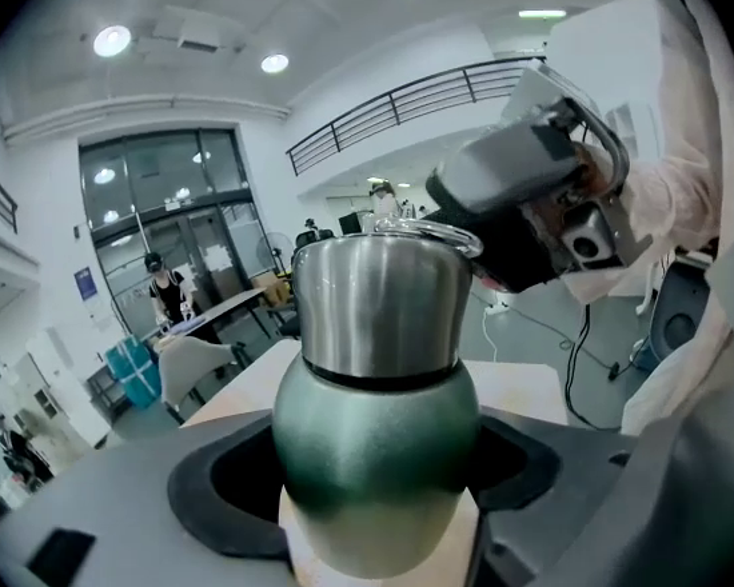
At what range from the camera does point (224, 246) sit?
3883 mm

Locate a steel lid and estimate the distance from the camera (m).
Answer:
(382, 303), 0.068 m

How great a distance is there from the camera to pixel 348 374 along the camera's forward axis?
71mm

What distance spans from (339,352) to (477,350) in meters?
1.74

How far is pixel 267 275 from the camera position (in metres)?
4.38

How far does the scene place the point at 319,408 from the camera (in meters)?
0.07

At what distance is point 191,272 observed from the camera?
324.6 centimetres

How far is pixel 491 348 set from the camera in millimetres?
1435

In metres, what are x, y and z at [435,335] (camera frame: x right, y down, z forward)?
(0.026, 0.016, 0.073)

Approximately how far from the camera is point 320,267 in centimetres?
7.3

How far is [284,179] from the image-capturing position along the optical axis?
15.757 feet

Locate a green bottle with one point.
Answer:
(374, 448)

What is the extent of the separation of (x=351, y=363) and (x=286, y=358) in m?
0.51

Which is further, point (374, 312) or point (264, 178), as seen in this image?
point (264, 178)

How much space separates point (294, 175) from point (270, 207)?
1.35 meters

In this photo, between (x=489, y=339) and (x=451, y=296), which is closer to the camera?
(x=451, y=296)

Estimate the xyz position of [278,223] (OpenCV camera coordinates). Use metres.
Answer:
(-2.161, -1.733, 4.633)

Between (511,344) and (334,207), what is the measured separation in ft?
20.68

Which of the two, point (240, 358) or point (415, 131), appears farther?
point (415, 131)
